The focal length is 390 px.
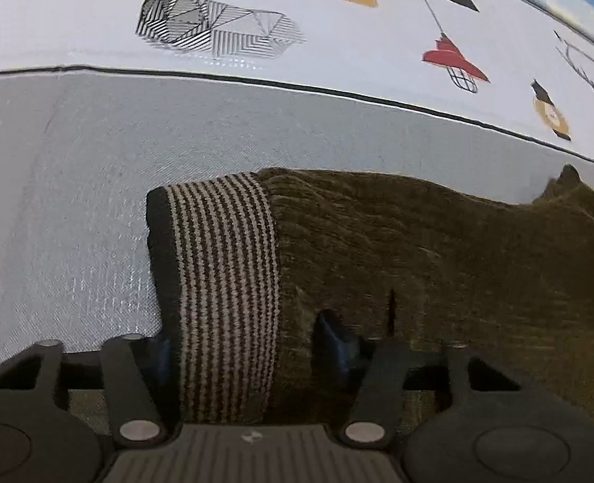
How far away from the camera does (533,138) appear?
1.039 feet

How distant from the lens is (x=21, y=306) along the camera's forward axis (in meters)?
0.155

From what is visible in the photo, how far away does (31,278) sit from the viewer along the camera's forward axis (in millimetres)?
161

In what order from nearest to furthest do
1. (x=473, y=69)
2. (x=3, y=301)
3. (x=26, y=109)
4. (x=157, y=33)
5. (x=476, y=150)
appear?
(x=3, y=301)
(x=26, y=109)
(x=157, y=33)
(x=476, y=150)
(x=473, y=69)

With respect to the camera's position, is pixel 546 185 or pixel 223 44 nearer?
pixel 223 44

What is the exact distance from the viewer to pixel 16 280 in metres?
0.158

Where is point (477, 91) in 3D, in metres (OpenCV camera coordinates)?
(0.173, -0.137, 0.313)

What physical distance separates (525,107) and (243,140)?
0.304 m

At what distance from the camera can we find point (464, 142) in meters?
0.279

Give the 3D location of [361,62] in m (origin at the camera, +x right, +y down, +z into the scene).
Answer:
(0.054, -0.141, 0.279)

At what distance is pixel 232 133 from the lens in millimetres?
223

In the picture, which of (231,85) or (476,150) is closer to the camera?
(231,85)

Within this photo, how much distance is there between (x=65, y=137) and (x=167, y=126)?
63mm

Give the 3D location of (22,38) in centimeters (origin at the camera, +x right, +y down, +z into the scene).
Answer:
(-20.4, -15.4, 20.6)

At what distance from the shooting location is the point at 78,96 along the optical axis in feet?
0.664

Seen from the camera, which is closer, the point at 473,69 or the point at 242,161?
the point at 242,161

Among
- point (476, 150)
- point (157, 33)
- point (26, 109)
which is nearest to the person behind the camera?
point (26, 109)

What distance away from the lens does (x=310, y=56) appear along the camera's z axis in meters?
0.266

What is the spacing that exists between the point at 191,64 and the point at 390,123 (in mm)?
145

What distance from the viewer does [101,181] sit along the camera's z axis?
0.621 ft

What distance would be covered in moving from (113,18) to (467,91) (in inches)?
12.10

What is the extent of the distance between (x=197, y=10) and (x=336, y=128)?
0.487 feet

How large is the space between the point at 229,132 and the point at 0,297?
0.531 feet
